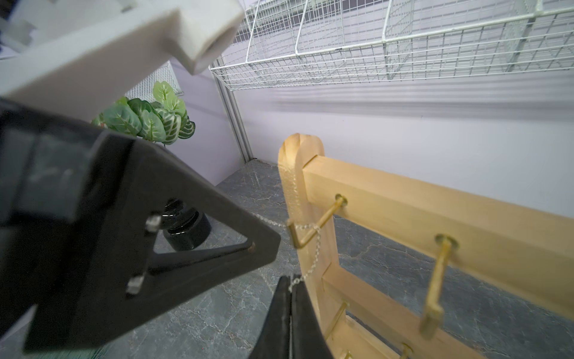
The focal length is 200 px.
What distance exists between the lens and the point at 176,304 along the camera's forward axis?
3.23 inches

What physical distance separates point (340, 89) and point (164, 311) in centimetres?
46.0

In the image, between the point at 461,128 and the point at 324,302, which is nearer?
the point at 324,302

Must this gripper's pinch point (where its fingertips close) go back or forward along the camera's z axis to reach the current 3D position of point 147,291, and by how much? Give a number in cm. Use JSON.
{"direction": "back", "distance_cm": 2.2}

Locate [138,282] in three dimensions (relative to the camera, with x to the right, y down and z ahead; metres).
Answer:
(-0.052, 0.035, 0.070)

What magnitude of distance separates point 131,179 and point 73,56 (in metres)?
0.037

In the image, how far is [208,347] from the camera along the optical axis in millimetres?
292

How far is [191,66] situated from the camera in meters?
0.085

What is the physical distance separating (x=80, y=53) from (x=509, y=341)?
0.424 m

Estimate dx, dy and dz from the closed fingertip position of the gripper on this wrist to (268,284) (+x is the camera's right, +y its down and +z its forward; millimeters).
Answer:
(-35, 128, 255)

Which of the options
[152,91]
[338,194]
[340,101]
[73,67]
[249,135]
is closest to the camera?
[73,67]

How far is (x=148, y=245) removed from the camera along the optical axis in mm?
70

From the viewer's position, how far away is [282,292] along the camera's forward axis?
0.264 feet

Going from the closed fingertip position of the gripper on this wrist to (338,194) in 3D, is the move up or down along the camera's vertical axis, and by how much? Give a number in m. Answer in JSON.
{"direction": "up", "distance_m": 0.042}

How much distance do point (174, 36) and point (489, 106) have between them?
1.394 ft

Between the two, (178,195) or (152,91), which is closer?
(178,195)

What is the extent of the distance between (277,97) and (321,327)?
1.694 feet

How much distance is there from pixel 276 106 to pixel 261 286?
0.433 meters

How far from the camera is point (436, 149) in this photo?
1.232 ft

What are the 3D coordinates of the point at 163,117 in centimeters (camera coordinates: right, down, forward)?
(-23.0, -9.8, 37.1)

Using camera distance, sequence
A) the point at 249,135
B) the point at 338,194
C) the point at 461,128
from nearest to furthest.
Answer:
the point at 338,194, the point at 461,128, the point at 249,135

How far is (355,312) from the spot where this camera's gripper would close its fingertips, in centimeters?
7.2

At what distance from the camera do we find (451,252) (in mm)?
67

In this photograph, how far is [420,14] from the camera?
303mm

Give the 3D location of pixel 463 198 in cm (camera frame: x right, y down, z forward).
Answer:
(5.7, 0.7, 6.5)

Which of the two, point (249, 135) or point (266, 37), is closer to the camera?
point (266, 37)

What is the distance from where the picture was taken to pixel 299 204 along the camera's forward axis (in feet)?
0.352
